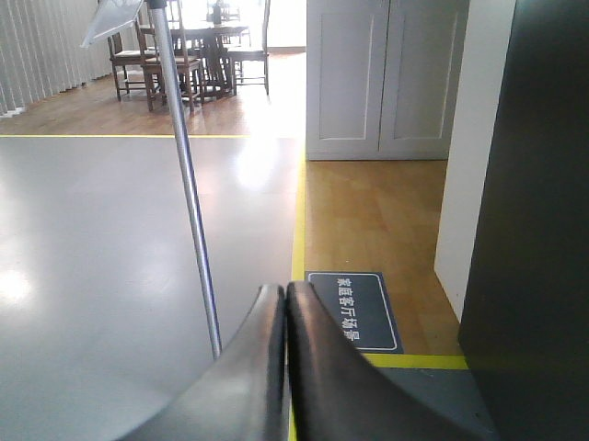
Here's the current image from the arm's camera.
Input: What's the camera depth reading for the spot at pixel (501, 355)?
Output: 109 cm
Input: what is distance between the spot at pixel (329, 72) and the spot at pixel (211, 331)
Output: 208 cm
Input: Roughly how much farther back than the spot at pixel (211, 331) is the spot at pixel (371, 22)?
Output: 161 cm
Input: In terms of distance to the camera, which is greater: the spot at pixel (151, 402) or the spot at pixel (329, 72)?
Output: the spot at pixel (329, 72)
Input: Find the real distance, not the image one, between the spot at pixel (299, 160) and the spot at pixel (151, 402).
Output: 198 cm
Input: What is the depth value of the spot at pixel (513, 141)?
Output: 102 cm
Input: What's the depth to the spot at pixel (299, 160)?
Output: 298 cm
